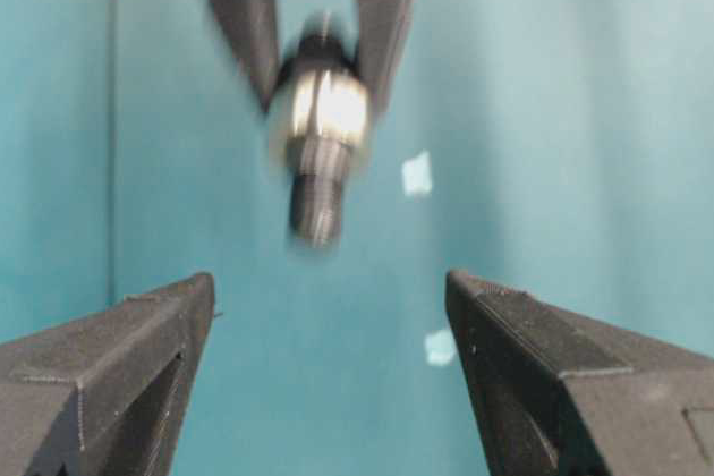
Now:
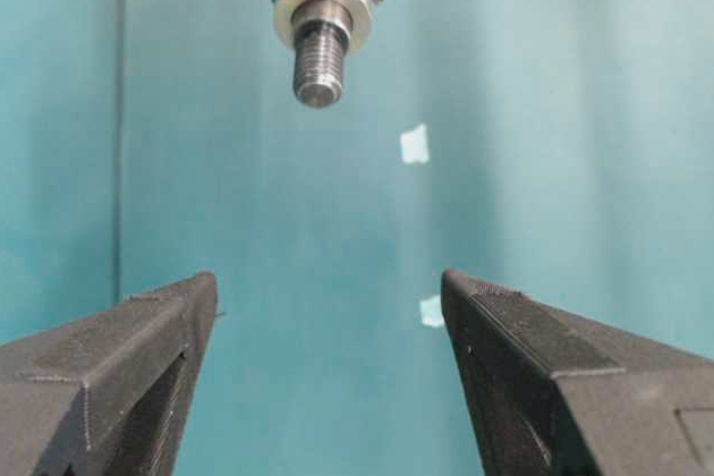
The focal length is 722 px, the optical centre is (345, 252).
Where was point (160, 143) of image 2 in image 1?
[156, 172]
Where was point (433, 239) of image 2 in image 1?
[438, 271]
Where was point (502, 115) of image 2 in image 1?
[507, 141]
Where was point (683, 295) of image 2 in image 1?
[695, 327]
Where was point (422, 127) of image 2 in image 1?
[424, 154]
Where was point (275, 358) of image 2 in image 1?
[278, 396]
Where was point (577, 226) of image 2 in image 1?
[585, 256]
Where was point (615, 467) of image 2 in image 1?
on the gripper
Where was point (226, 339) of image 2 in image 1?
[226, 376]
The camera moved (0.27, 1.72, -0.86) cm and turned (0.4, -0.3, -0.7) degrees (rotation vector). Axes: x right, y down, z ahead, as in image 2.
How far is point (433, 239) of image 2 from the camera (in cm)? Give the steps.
Match in image 1: (438, 271)
Lens distortion: small
Without the rotation = (438, 271) rotated by (-0.4, 0.3, 0.7) degrees = (442, 277)
Parallax in y = 277 - 239 = 38 px
Pixels from centre = 277 - 252 = 25 px
Depth = (focal length * move down - pixels from centre * move ahead) / parallax = (722 * 1.72 - 25 * (-0.86)) / 38 = (1241.84 - (-21.5)) / 38 = 1263.34 / 38 = 33.2 cm
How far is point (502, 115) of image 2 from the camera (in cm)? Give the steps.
Match in image 1: (507, 141)
Lens distortion: small
Without the rotation = (507, 141) rotated by (-0.4, 0.3, 0.7) degrees = (512, 148)
Parallax in y = 148 - 115 = 33 px
Pixels from centre = 148 - 252 = -104 px
Depth = (focal length * move down - pixels from centre * move ahead) / parallax = (722 * 1.72 - (-104) * (-0.86)) / 33 = (1241.84 - 89.44) / 33 = 1152.4 / 33 = 34.9 cm
